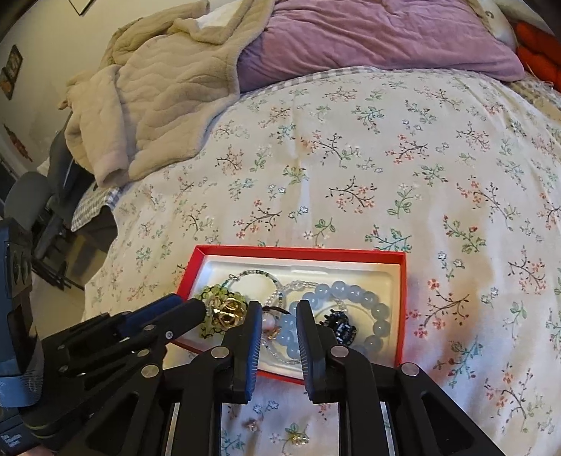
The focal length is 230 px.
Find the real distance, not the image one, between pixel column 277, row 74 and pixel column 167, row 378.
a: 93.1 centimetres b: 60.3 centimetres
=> b: 60.3 centimetres
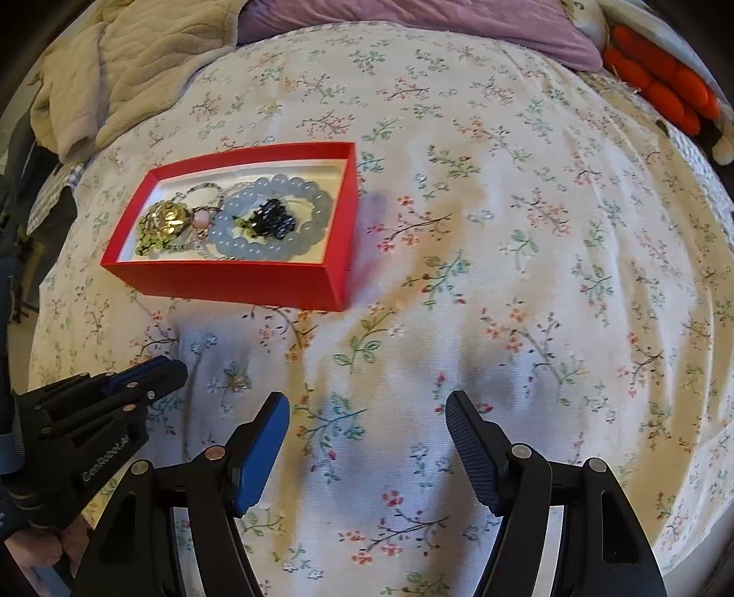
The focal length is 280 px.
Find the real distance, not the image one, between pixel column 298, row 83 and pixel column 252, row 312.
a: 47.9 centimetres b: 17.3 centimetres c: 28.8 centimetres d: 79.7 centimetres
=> c: 28.8 centimetres
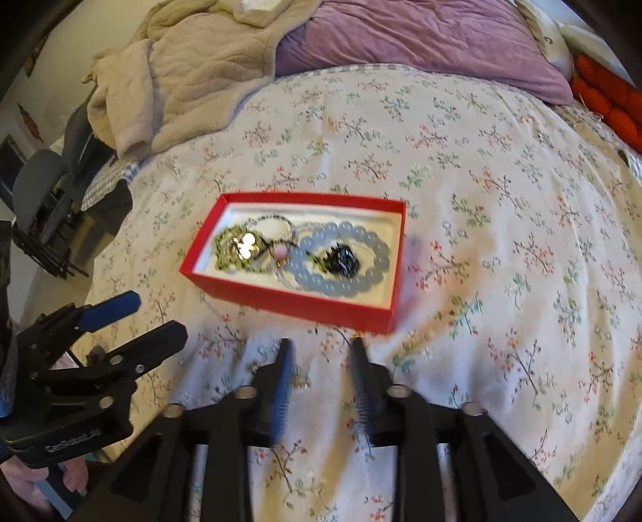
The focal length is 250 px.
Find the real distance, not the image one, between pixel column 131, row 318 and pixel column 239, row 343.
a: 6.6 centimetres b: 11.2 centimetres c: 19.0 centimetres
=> c: 19.0 centimetres
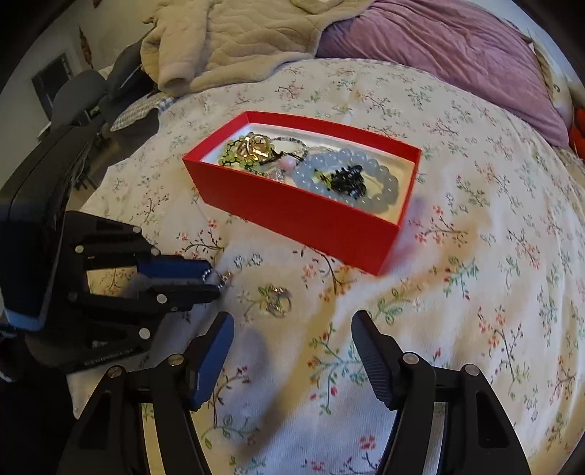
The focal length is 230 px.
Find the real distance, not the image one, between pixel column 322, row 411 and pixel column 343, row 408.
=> 1.2 centimetres
